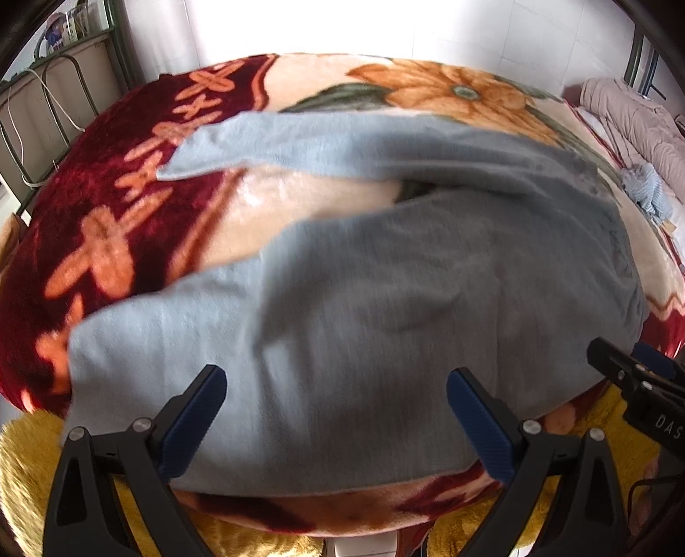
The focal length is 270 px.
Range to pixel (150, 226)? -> 20.4 cm
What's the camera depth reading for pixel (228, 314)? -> 15.3 cm
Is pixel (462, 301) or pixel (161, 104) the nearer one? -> pixel (462, 301)
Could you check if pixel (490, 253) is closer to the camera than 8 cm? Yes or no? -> no
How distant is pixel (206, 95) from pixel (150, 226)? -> 40.4 cm
